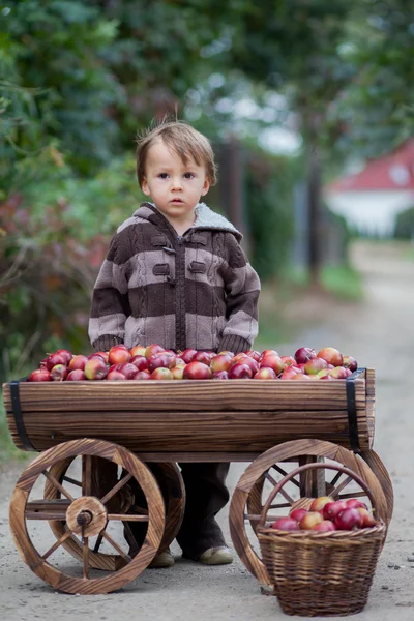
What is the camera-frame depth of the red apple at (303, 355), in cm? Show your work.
Opposite edges: (294, 355), (316, 355)
Physical size parallel to the image plane ≈ 8.5 cm
Size in the image = 316 − 294 = 22 px
Focal length ≈ 1140 px
Depth = focal length × physical size / size in the image = 1140 × 8.5 / 22 = 440.5 cm
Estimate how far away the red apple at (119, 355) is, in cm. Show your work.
Opposite edges: (108, 355), (130, 355)
Physical size parallel to the image plane ≈ 8.4 cm
Size in the image = 130 − 108 = 22 px
Depth = focal length × physical size / size in the image = 1140 × 8.4 / 22 = 435.3 cm
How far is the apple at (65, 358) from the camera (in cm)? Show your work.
Opposite edges: (58, 349), (68, 365)
Physical size parallel to the image plane ≈ 7.3 cm
Size in the image = √((68 − 58)² + (365 − 349)²) = 19 px
Depth = focal length × physical size / size in the image = 1140 × 7.3 / 19 = 438.0 cm
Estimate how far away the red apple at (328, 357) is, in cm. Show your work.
Opposite edges: (318, 352), (342, 364)
Physical size parallel to the image plane ≈ 10.3 cm
Size in the image = √((342 − 318)² + (364 − 352)²) = 27 px
Depth = focal length × physical size / size in the image = 1140 × 10.3 / 27 = 434.9 cm
